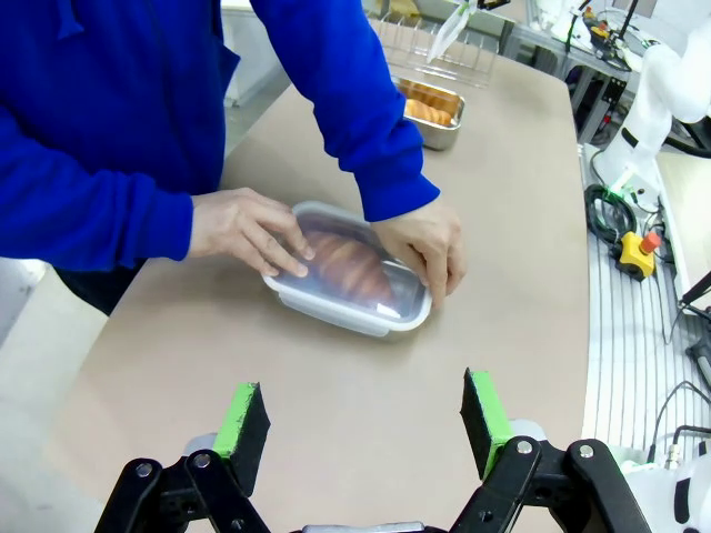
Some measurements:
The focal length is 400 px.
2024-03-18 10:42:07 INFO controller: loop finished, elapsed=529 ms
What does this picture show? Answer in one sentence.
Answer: Someone in a blue top is handling a lidded food container on a tan table, with a robot gripper in the foreground.
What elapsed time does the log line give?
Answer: The elapsed time is 529 ms.
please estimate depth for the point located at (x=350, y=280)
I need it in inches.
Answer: About 18.1 inches
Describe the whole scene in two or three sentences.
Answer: A person in a blue hoodie has both hands on a clear lidded container with a brown bread-like item inside, on a tan table. A metal container with more bread-like food and a wire rack sit toward the far end of the table. Black gripper fingers with green pads reach in from the bottom, and white robotic equipment and cables are on the right.
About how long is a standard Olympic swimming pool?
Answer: 50 metres
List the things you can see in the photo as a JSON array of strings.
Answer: ["person in a blue hoodie", "clear lidded container", "brown bread-like food", "metal container", "wire rack", "tan table", "black gripper fingers with green pads", "white robot arm", "yellow box with a red button", "black cables"]
